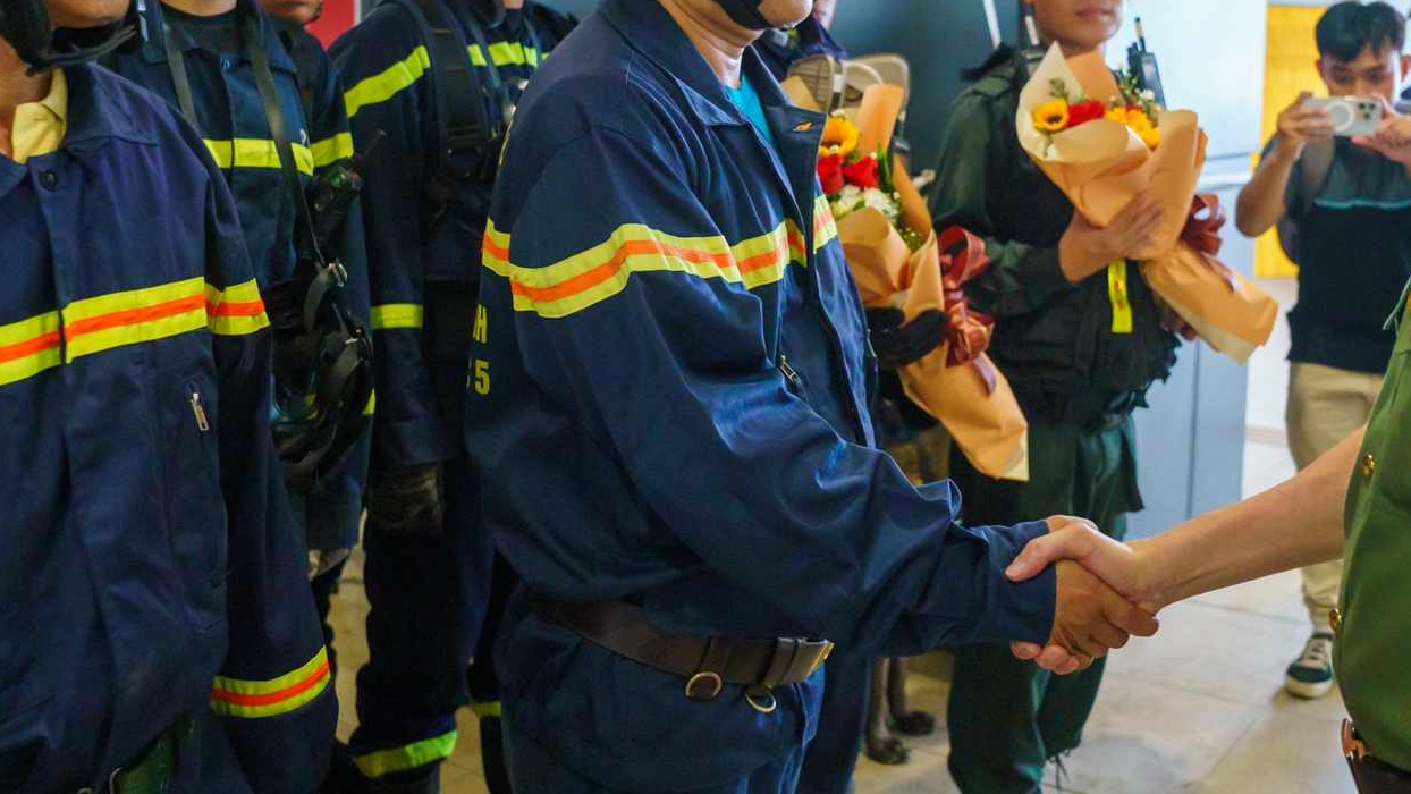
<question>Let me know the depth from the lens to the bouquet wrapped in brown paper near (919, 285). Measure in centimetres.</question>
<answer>about 213.7cm</answer>
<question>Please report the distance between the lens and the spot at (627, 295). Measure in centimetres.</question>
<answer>about 131.4cm</answer>
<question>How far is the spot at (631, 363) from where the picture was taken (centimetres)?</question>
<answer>about 131.0cm</answer>
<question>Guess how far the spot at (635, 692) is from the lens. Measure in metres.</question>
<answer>about 1.368m</answer>
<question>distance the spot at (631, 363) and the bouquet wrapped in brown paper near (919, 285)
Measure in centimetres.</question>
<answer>about 87.3cm</answer>
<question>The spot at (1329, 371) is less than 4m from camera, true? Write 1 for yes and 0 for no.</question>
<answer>1</answer>
